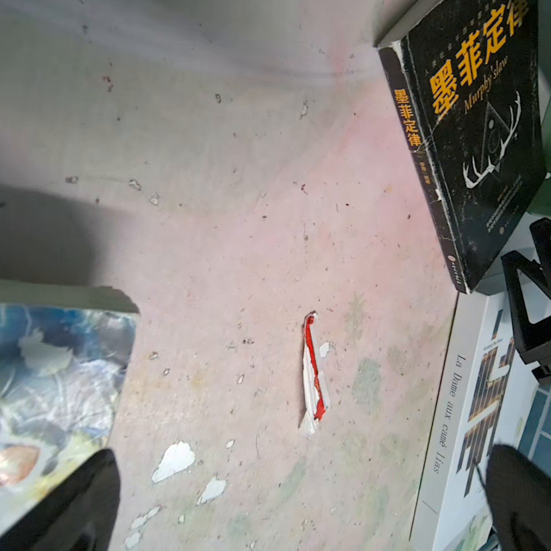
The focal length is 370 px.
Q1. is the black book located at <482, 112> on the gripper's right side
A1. Yep.

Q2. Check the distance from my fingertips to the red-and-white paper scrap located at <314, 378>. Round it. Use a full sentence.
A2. The Euclidean distance from the gripper fingertips to the red-and-white paper scrap located at <314, 378> is 14cm.

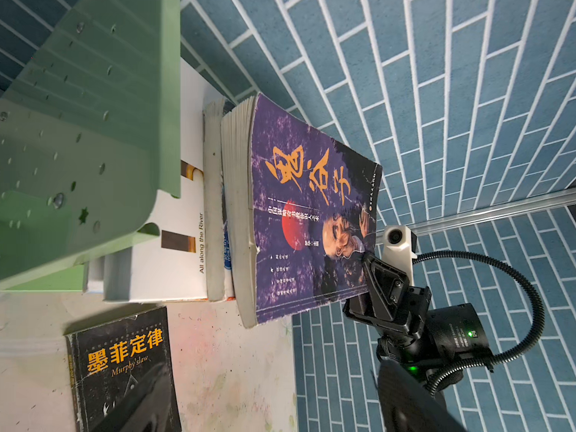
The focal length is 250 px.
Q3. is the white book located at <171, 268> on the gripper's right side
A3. Nope.

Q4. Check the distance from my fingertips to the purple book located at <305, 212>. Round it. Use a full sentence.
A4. The Euclidean distance from the gripper fingertips to the purple book located at <305, 212> is 15cm.

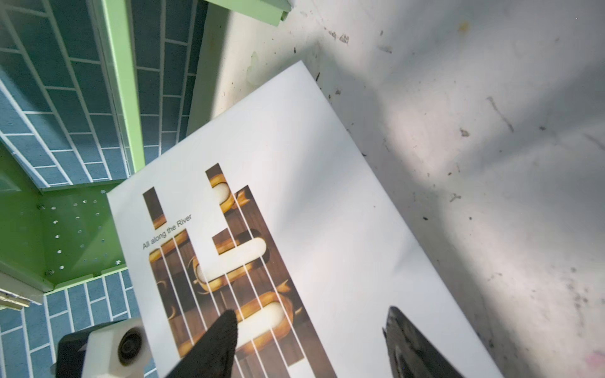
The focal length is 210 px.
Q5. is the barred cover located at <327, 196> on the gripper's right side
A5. Yep.

